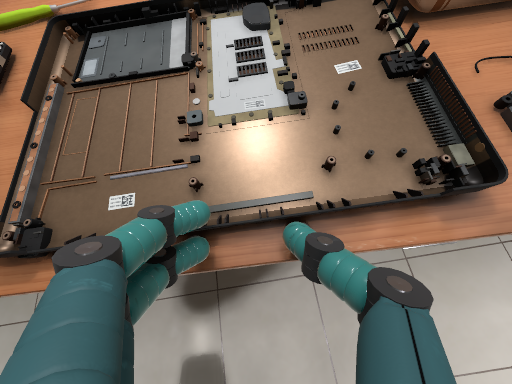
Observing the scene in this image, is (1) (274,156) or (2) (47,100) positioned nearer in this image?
(1) (274,156)

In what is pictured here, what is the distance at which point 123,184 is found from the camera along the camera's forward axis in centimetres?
16.6

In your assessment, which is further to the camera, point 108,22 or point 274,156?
point 108,22

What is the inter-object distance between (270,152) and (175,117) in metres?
0.09

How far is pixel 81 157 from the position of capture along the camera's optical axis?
17.7 cm

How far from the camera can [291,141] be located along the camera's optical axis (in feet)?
0.55

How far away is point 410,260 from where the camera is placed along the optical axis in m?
0.82

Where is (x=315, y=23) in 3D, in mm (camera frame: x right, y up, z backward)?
(61, 172, -216)

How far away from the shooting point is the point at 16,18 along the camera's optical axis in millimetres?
247

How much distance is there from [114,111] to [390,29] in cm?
27.1

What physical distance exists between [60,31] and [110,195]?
21.3 centimetres

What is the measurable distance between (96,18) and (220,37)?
138mm

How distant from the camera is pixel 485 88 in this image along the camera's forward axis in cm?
17.6

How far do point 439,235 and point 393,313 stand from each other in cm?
11.0

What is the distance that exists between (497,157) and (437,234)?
6.0 centimetres

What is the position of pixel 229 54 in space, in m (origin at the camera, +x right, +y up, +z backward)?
(-0.026, 0.135, -0.207)

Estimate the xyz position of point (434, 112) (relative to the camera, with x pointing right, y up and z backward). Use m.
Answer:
(0.142, 0.063, -0.168)

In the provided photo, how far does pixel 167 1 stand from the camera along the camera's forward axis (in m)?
0.22

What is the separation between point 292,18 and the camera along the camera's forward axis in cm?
22.1

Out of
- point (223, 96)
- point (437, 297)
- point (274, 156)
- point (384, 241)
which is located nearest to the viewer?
point (384, 241)

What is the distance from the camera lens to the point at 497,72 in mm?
181

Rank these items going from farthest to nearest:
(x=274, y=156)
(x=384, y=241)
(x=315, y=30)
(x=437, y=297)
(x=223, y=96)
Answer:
(x=437, y=297) > (x=315, y=30) > (x=223, y=96) > (x=274, y=156) > (x=384, y=241)

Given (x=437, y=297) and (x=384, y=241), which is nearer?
(x=384, y=241)
